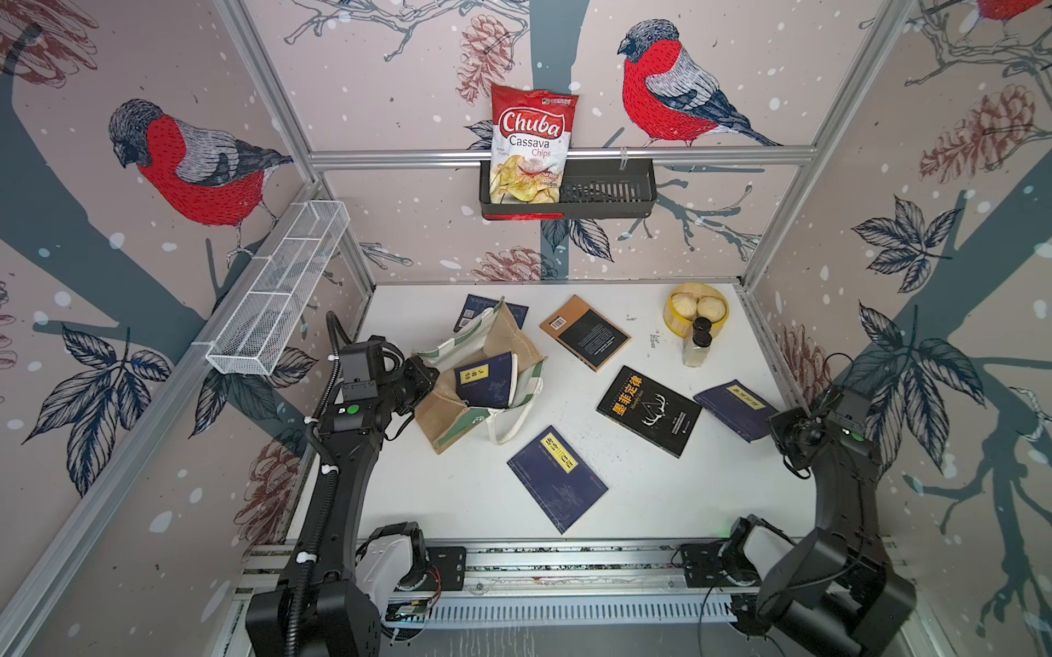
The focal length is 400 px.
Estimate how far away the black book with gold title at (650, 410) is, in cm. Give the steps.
Endpoints: (608, 388), (692, 432)
Real span: about 21.1 cm
Span in the image = sqrt((692 - 608)^2 + (432 - 388)^2) = 95 px
Depth = focal length * real span / span in the image = 400 * 21.1 / 95 = 88.8 cm
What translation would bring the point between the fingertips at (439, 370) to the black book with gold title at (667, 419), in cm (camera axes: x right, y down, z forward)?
50.0, 13.0, 11.9
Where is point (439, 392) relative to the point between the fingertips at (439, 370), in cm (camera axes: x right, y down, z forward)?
1.1, 3.5, -4.8
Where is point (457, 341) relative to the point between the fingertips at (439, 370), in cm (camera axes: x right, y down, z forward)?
3.6, -6.0, 0.5
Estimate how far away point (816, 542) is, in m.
0.42
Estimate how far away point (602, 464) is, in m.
0.88
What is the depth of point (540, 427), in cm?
93.3
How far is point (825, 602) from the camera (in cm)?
42.5
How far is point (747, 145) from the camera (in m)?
0.95
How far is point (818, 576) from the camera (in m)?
0.41
